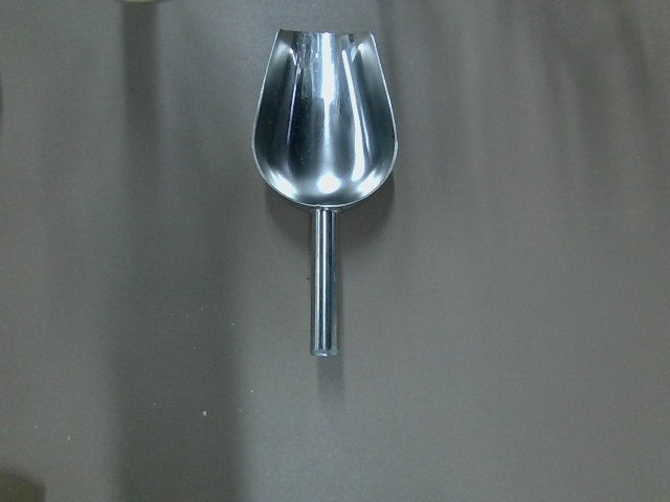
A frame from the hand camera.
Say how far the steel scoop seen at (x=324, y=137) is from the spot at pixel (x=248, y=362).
16.9 centimeters.
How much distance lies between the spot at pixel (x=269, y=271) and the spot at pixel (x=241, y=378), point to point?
7.9 centimeters.
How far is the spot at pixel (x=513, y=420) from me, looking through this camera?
35.4 centimeters.
